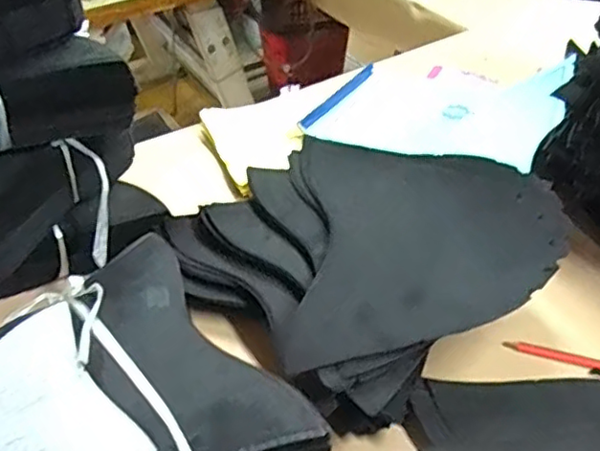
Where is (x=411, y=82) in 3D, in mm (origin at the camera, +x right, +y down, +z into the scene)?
(151, -192, 849)

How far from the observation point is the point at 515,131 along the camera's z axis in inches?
29.41

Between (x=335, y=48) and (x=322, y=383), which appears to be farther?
(x=335, y=48)

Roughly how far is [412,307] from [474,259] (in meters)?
0.07

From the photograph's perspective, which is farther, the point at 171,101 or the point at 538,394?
the point at 171,101

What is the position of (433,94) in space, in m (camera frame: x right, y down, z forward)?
(0.177, -0.174, 0.834)

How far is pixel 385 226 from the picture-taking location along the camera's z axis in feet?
1.84

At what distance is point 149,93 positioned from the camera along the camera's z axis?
6.473 feet

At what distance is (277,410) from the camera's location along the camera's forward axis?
1.477 ft

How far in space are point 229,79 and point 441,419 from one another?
1.21 meters

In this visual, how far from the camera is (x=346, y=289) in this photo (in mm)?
519

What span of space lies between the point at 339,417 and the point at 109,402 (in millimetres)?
168

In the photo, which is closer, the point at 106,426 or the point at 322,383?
the point at 106,426

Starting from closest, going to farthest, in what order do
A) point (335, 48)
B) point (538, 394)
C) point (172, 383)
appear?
point (172, 383) → point (538, 394) → point (335, 48)

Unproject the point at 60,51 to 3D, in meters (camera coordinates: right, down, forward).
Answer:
(-0.204, -0.149, 0.536)

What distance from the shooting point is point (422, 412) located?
0.50 m

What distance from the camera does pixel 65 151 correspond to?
557 mm

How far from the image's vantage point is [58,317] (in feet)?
1.60

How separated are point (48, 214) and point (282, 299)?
0.732 feet

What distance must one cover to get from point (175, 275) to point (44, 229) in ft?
0.42

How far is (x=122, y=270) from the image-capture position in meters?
0.54

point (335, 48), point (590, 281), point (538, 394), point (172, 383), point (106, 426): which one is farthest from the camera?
point (335, 48)

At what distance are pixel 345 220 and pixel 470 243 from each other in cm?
11.1
